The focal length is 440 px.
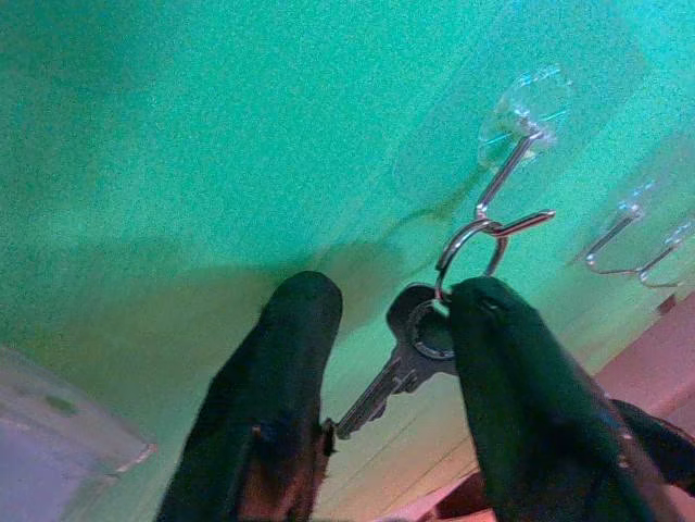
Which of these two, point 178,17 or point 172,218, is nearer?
point 178,17

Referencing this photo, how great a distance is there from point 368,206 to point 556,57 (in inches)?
2.18

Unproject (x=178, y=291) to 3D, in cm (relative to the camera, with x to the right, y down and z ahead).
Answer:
(-3.9, 0.7, 10.1)

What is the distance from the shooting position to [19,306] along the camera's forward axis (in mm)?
86

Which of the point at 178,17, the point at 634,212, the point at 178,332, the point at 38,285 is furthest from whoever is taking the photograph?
the point at 634,212

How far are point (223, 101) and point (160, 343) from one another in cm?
6.4

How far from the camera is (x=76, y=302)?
0.300ft

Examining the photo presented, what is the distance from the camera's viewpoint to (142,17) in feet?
0.20

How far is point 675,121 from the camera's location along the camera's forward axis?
151 mm

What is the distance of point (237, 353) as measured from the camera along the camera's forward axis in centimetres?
7.6

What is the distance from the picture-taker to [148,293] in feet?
0.32

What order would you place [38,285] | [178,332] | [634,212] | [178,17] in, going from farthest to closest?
[634,212] > [178,332] > [38,285] > [178,17]

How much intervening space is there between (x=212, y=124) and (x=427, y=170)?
0.172 ft

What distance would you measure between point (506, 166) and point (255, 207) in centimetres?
6.5

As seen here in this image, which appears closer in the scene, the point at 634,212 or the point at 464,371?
the point at 464,371

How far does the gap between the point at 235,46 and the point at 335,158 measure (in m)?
0.03

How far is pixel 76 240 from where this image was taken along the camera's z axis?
0.269 ft

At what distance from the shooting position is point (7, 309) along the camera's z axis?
8.5 centimetres

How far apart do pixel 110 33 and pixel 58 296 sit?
0.05 metres

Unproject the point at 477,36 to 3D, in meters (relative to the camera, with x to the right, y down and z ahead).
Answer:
(0.025, -0.045, 0.089)

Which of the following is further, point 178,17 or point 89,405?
point 89,405

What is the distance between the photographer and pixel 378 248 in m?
0.12

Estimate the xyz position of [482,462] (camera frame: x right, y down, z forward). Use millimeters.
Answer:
(22, 34, 75)
